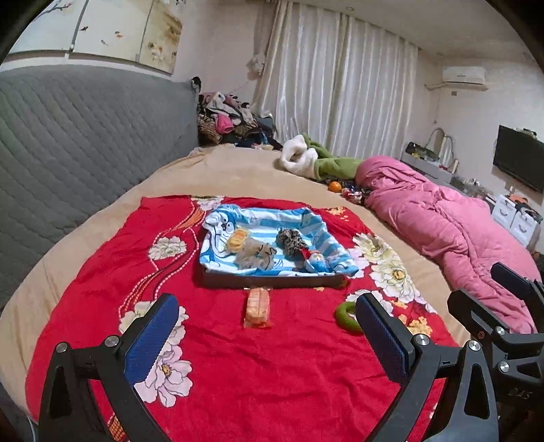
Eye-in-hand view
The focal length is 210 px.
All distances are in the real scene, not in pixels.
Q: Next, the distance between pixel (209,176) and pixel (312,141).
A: 73.6 cm.
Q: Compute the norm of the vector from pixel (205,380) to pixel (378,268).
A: 48.1 cm.
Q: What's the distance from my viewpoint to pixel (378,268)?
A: 50.6 cm.
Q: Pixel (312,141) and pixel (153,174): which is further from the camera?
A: Pixel (312,141).
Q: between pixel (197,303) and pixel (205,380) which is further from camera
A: Pixel (197,303).
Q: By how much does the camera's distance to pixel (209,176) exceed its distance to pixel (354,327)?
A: 65.5 cm.
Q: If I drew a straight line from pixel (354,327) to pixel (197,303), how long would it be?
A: 28.8 cm.
